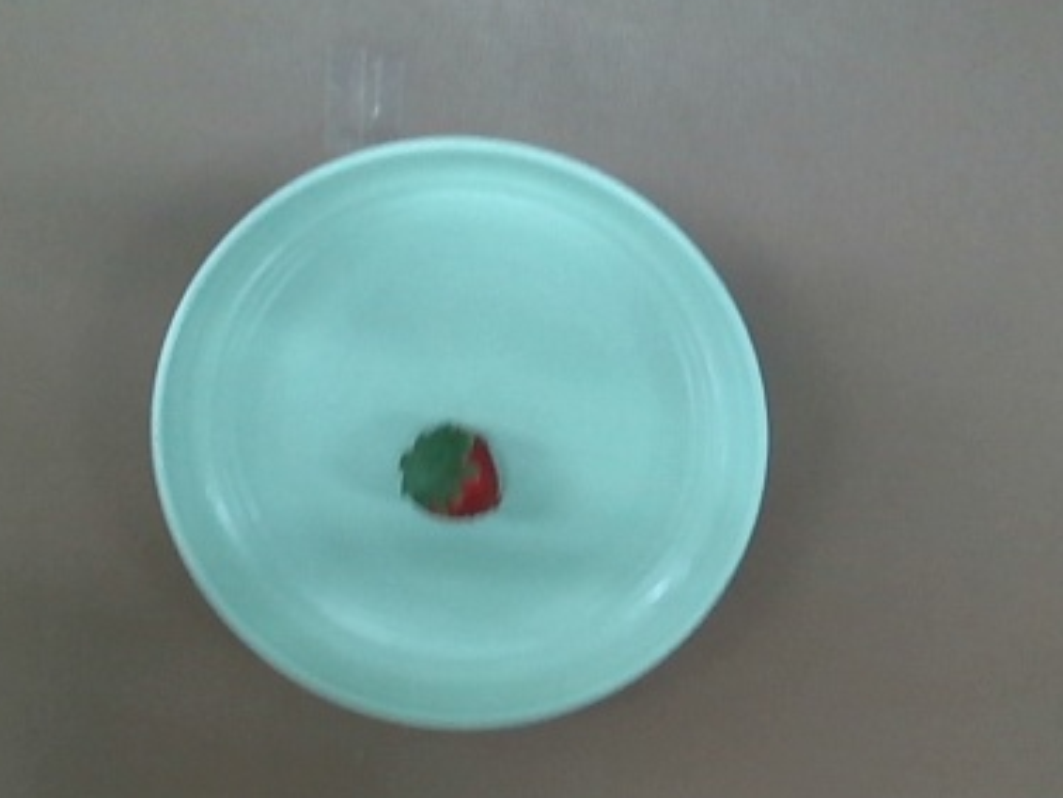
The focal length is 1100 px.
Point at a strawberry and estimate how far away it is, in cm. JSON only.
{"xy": [446, 475], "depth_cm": 35.0}
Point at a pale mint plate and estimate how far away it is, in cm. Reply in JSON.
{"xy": [489, 286], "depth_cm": 35.2}
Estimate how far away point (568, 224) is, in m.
0.34
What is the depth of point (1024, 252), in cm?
35.7
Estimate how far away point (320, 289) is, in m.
0.35
